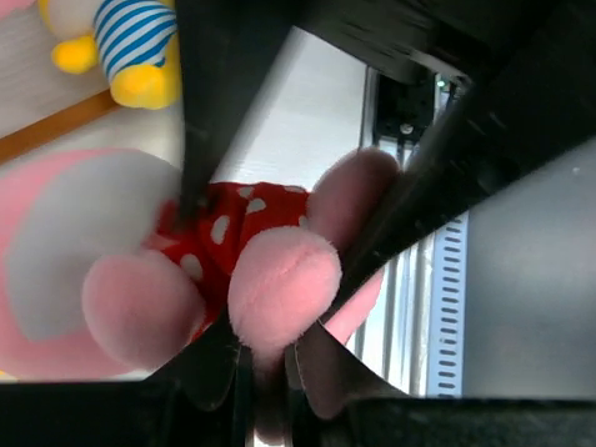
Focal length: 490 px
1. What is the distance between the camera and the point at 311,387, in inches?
2.9 inches.
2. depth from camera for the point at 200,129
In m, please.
0.129 metres.
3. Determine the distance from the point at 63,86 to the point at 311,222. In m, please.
0.435 metres.
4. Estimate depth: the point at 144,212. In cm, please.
15.5 centimetres.
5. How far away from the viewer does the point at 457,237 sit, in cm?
54.8 centimetres.
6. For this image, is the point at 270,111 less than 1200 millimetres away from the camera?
Yes.
